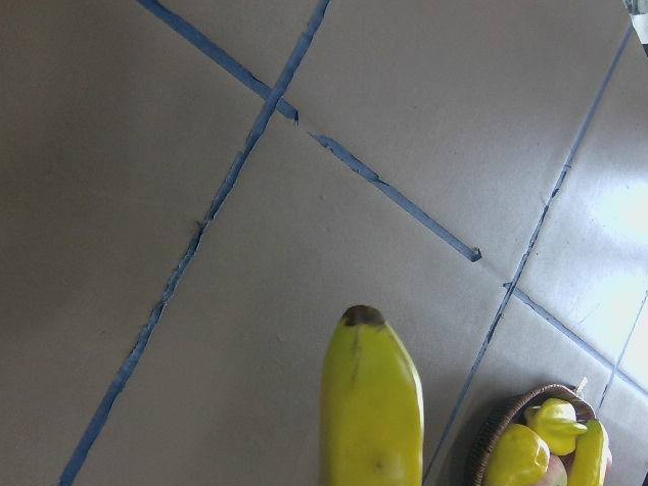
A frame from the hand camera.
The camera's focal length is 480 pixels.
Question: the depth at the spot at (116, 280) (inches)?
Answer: Roughly 12.5in

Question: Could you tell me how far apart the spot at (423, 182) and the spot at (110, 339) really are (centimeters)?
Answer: Roughly 31.0cm

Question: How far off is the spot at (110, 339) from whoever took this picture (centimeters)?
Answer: Roughly 32.4cm

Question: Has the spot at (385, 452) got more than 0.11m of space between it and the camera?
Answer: Yep

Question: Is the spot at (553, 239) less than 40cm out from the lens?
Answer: Nope

